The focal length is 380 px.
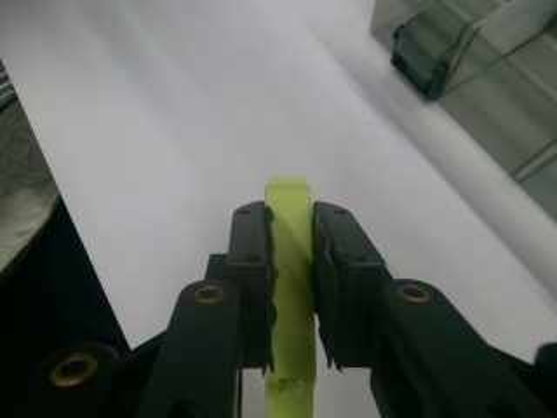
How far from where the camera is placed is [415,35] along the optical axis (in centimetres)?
14.8

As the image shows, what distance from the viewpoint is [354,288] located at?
0.245 feet

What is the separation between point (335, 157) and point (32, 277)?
0.205m

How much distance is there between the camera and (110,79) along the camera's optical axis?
0.188 meters

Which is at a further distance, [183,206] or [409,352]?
[183,206]

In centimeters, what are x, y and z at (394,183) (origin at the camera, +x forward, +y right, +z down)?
(16.1, 4.8, -1.1)

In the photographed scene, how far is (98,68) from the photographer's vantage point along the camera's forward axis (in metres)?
0.191

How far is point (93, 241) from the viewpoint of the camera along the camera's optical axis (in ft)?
0.525

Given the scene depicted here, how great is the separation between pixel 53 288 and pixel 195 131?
0.487ft

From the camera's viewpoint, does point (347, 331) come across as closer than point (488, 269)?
Yes

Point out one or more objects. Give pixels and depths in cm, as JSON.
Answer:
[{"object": "white table", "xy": [176, 131], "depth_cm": 17.5}]

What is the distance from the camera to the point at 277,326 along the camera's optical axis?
0.087m

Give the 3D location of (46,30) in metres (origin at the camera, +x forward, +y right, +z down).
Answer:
(0.201, -0.129, -0.099)

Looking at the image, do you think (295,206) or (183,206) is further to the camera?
(183,206)

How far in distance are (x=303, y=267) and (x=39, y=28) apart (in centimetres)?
21.2

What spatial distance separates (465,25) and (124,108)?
0.149 m

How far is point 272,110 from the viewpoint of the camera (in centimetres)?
17.6

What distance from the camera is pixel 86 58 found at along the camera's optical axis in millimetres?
193
